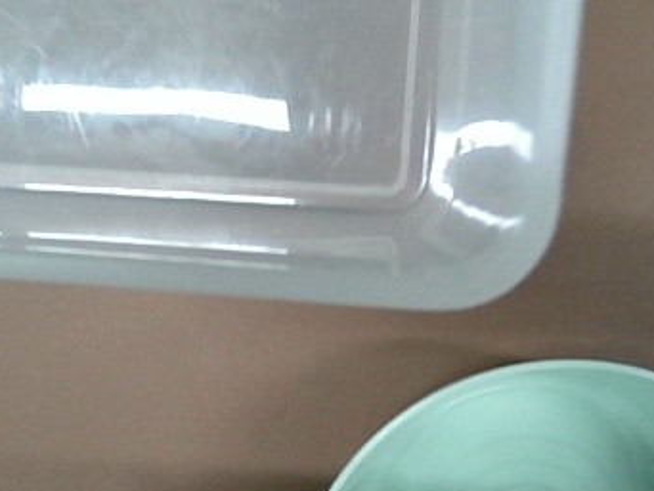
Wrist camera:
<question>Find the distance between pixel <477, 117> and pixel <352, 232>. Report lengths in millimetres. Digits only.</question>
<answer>43</answer>
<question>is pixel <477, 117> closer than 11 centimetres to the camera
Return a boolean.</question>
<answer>false</answer>
